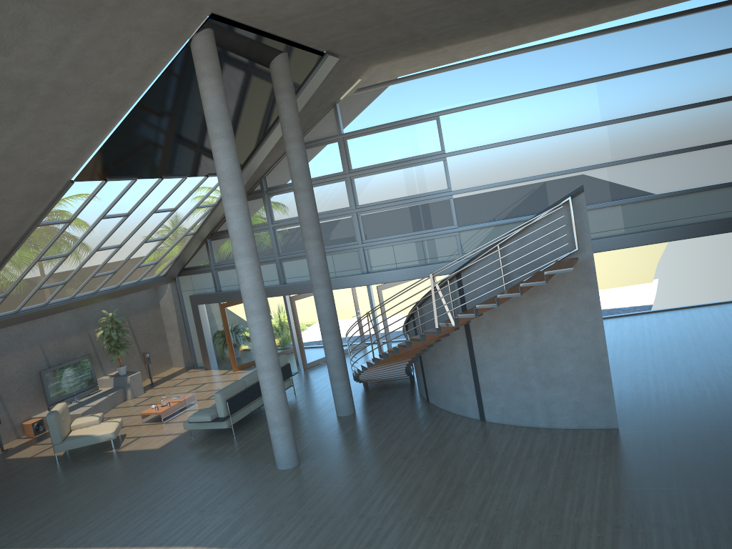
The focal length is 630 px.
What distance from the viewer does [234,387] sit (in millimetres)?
12547

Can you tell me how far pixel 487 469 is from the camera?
8860 mm

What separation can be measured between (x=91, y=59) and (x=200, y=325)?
11110 millimetres

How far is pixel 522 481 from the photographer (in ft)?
27.3

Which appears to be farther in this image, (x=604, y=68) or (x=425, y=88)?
(x=425, y=88)

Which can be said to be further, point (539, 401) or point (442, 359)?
point (442, 359)

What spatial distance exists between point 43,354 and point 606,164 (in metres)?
14.3

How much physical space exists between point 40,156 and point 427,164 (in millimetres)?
8400

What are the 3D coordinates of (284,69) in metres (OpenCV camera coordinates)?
(-1.50, -3.76, 11.64)

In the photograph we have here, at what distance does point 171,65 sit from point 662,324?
11894 millimetres

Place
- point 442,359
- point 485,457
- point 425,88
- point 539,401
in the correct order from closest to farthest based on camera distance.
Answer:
point 485,457, point 539,401, point 442,359, point 425,88

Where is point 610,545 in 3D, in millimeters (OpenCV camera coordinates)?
(2541, 2808, 6578)

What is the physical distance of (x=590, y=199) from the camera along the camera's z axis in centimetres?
1423

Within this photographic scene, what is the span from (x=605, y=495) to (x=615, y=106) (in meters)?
9.27

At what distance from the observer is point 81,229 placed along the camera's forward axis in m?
12.7

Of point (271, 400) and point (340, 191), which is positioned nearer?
point (271, 400)

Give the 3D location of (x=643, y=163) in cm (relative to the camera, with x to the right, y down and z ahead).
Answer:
(609, -244, 1390)

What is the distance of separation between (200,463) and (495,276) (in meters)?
6.06

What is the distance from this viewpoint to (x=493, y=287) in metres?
10.0

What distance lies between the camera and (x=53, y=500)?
10.7 m

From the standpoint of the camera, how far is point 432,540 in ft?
23.9

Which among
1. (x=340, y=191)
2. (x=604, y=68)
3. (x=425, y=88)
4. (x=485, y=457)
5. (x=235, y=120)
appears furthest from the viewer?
(x=340, y=191)

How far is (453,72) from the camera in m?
14.6
